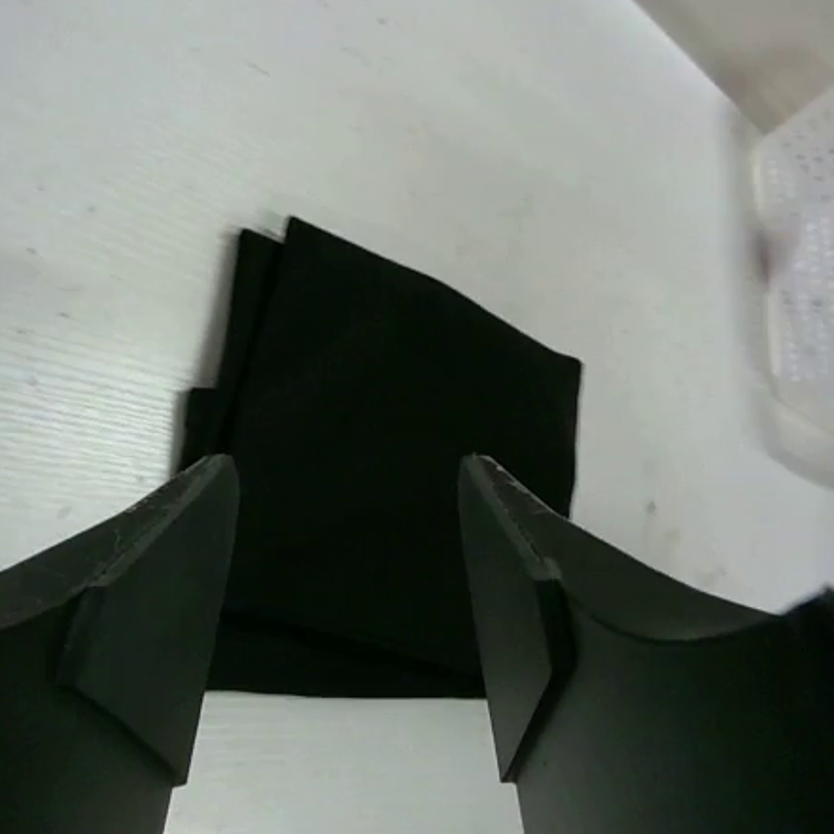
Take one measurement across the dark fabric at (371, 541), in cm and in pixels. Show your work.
Physical size ≈ 19.1 cm
Edges: (358, 696), (395, 265)
Apparent size = √((395 − 358)² + (696 − 265)²) = 433 px
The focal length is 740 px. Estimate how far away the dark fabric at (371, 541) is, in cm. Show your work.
Depth = focal length × physical size ÷ apparent size = 740 × 19.1 ÷ 433 = 32.6 cm
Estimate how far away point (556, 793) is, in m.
0.080
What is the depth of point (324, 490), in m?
0.305
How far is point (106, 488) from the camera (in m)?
0.254
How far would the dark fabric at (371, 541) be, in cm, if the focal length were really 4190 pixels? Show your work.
Depth = focal length × physical size ÷ apparent size = 4190 × 19.1 ÷ 433 = 184.8 cm
